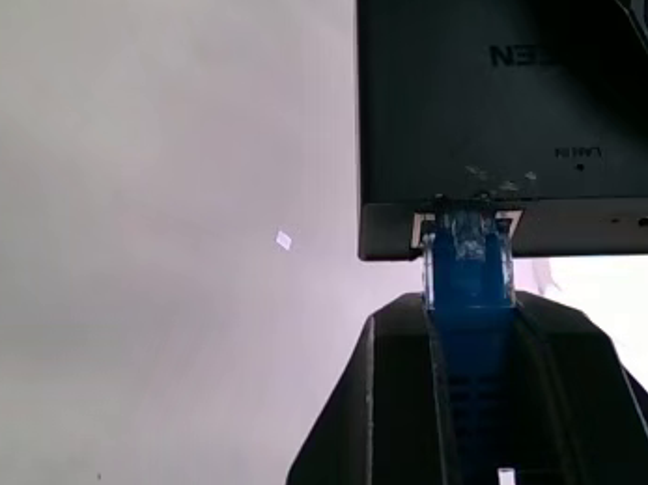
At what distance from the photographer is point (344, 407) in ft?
0.237

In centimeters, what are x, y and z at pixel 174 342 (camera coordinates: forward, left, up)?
(20.2, 4.1, -2.7)

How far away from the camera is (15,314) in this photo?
0.175m

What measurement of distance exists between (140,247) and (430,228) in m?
0.127

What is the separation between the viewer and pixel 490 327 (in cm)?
8.7

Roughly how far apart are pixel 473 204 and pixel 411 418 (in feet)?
0.114

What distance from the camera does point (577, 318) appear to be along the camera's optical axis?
83mm

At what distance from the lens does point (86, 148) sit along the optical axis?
20.4 cm

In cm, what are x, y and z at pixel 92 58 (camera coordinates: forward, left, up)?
(21.6, 6.6, 5.2)

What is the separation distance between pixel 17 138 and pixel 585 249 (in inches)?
5.80

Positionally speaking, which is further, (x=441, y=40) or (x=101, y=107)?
(x=101, y=107)

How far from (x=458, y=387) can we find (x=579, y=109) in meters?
0.040

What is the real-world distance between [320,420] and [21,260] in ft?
0.431

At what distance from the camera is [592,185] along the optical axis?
0.091 metres

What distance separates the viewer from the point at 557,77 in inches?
3.83

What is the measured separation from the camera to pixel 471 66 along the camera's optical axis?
99mm

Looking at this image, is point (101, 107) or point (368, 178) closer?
point (368, 178)

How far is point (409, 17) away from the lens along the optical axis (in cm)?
10.3

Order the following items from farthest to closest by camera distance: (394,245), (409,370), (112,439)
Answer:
1. (112,439)
2. (394,245)
3. (409,370)

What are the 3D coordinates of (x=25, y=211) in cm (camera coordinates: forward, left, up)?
(18.6, 7.4, 0.8)

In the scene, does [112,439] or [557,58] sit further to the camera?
[112,439]

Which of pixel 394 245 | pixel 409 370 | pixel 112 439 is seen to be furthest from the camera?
pixel 112 439
